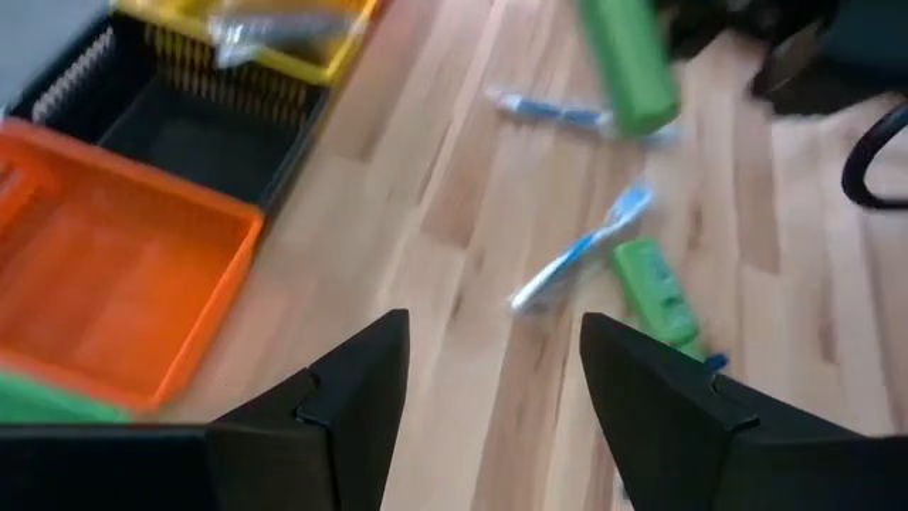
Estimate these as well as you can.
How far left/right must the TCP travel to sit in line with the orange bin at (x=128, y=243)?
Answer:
Probably 22.0 cm to the left.
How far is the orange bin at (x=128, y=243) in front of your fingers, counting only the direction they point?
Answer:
17.9 cm forward.
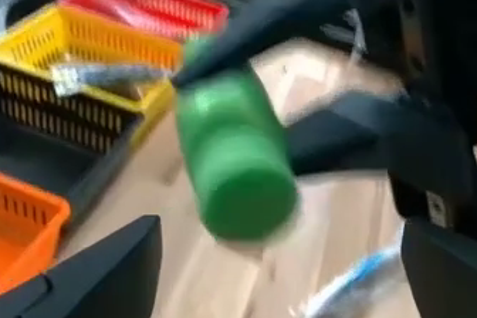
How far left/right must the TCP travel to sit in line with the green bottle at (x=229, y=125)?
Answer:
Probably 1.3 cm to the left.
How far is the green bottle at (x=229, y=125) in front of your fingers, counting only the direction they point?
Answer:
0.9 cm forward.
